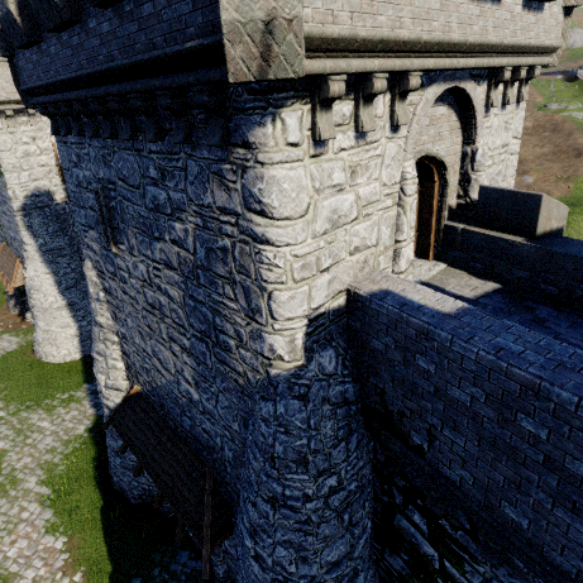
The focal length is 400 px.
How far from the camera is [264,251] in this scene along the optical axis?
606 centimetres

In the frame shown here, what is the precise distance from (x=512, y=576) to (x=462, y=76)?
8746 mm

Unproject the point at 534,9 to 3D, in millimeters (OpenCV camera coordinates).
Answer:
(5311, -6210, 8622)

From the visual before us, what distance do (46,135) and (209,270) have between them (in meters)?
18.2

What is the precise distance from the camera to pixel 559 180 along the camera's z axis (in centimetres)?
3655

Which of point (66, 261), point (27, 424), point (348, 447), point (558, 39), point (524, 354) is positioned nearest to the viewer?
point (524, 354)

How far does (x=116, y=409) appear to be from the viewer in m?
13.4

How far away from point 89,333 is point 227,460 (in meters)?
17.6

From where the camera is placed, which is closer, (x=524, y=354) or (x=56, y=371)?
(x=524, y=354)

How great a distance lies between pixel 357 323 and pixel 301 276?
5.40ft

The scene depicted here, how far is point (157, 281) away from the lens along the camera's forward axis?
9309 millimetres

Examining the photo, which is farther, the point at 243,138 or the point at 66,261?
the point at 66,261

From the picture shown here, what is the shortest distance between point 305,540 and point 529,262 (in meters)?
6.95

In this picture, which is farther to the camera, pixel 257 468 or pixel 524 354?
pixel 257 468

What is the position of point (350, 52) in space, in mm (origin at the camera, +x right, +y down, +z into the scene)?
(778, -3164, 5086)

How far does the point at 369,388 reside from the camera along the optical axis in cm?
769

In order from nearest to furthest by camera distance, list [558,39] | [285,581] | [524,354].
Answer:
[524,354], [285,581], [558,39]

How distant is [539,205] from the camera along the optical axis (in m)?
8.36

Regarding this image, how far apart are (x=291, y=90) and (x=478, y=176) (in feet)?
21.1

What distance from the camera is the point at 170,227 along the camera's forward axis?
7920 millimetres

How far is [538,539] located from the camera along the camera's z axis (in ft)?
18.9

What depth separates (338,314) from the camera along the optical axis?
7.38 m

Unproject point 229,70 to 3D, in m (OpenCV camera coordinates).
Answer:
(-0.72, -2.55, 4.36)
